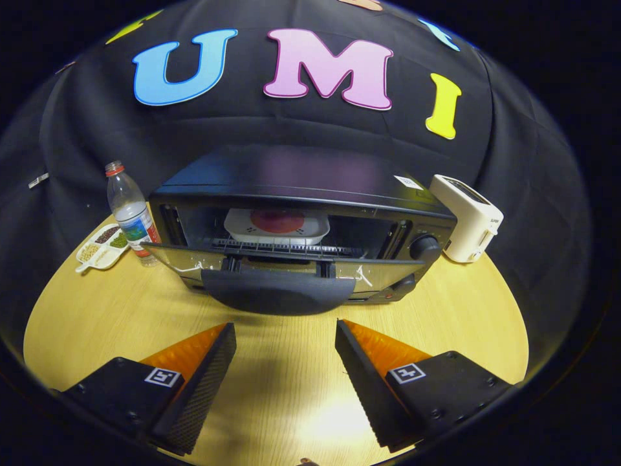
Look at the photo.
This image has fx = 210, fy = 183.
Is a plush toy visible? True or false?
False

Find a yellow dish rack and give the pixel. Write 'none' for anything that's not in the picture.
none

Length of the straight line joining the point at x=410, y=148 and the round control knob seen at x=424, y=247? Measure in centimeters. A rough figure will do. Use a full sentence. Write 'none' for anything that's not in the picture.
Between the point at x=410, y=148 and the round control knob seen at x=424, y=247, the distance is 60 centimeters.

